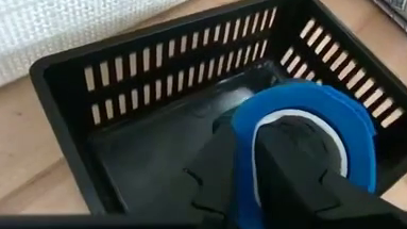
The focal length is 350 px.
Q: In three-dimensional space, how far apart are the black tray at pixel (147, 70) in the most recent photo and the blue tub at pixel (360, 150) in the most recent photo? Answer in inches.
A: 4 in.
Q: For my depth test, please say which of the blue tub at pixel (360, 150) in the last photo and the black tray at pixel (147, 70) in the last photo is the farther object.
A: The black tray.
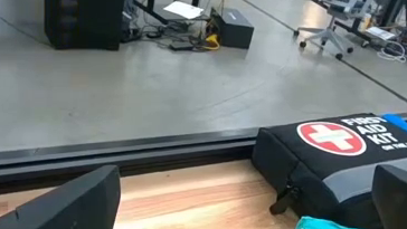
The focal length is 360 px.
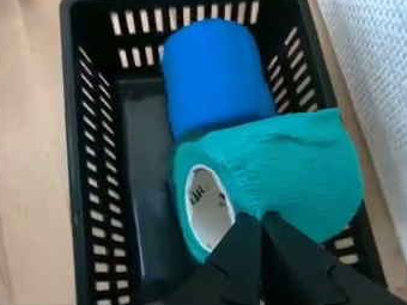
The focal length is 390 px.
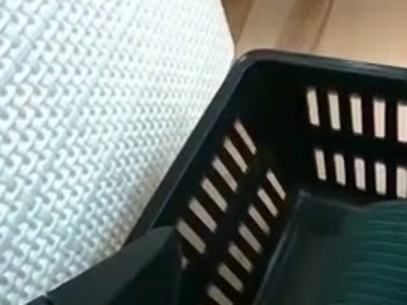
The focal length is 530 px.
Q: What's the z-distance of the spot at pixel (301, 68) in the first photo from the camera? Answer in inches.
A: 8 in.
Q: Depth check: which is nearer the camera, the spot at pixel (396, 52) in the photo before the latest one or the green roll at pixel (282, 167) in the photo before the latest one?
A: The green roll at pixel (282, 167) in the photo before the latest one.
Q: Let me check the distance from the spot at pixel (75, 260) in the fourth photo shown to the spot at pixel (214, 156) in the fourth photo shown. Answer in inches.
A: 2 in.
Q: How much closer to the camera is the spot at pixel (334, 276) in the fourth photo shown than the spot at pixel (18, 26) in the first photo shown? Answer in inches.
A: 1 in.
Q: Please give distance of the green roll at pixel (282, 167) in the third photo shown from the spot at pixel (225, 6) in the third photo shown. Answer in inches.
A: 4 in.
